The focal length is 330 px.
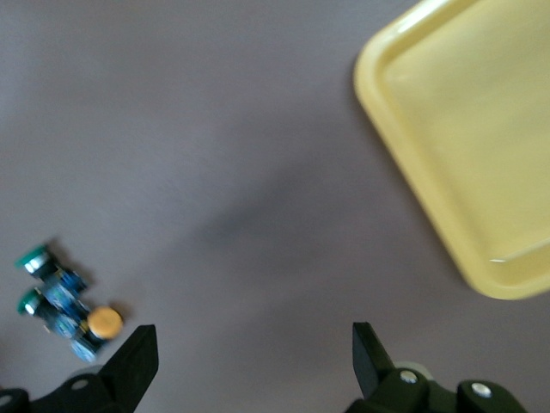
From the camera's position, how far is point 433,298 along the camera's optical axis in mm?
342

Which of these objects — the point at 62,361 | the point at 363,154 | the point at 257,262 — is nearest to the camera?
the point at 363,154

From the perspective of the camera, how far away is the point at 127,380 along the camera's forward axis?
0.392 ft

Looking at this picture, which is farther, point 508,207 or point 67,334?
point 67,334

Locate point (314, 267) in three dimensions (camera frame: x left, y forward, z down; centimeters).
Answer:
(-4.0, 35.5, 6.3)

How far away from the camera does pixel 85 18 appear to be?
1.008 ft

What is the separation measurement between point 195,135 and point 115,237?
16.5cm

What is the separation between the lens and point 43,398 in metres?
0.106

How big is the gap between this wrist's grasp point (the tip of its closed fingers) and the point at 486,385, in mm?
100

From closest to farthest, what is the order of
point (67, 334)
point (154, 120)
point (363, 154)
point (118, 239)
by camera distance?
point (363, 154), point (154, 120), point (118, 239), point (67, 334)

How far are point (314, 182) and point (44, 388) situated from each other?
21.35 inches

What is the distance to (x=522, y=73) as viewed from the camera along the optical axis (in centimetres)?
26.1

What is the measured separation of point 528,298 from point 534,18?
0.249 metres

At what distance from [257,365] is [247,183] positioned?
9.40 inches

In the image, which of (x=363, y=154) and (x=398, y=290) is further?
(x=398, y=290)

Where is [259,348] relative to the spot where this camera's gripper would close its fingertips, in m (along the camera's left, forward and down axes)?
(0.010, 0.245, 0.114)

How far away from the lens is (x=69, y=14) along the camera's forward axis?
30.9cm

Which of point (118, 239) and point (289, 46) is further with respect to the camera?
point (118, 239)

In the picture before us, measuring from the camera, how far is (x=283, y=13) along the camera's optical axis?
0.903ft

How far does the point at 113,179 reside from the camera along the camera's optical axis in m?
0.363

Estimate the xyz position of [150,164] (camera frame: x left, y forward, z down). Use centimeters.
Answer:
(13.2, 34.8, -4.5)

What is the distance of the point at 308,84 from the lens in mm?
291

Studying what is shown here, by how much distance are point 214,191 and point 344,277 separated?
164 millimetres

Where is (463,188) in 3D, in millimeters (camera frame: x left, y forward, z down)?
(-169, 300, -18)

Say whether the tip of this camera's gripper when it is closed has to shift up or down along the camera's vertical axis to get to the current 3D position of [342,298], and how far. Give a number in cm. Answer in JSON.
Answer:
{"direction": "down", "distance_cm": 3.8}

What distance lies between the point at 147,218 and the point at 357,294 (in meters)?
0.247

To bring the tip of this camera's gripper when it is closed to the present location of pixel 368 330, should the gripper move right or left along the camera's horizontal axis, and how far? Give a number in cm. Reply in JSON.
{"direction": "right", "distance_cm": 4.8}
